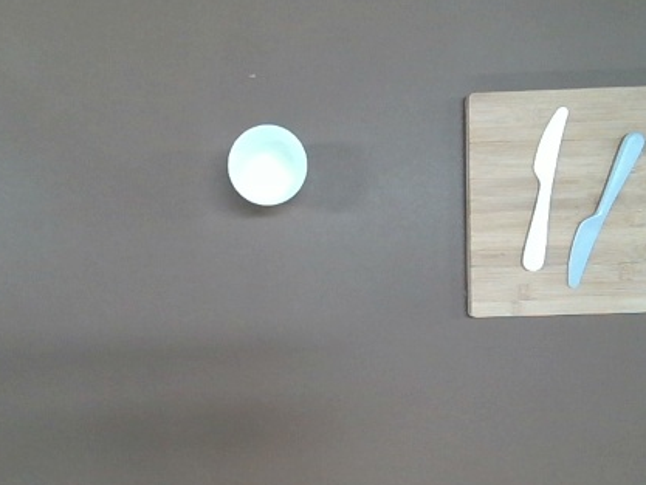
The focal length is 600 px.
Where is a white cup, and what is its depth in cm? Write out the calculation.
Position in the image: (265, 161)
Opposite edges: (267, 124), (267, 205)
Apparent size = 205 - 124 = 81 px
Real size ≈ 7.7 cm
Depth = focal length · real size / apparent size = 600 · 7.7 / 81 = 57.0 cm
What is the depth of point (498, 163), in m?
0.637
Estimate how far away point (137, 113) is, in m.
0.653
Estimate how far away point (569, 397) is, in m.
0.669
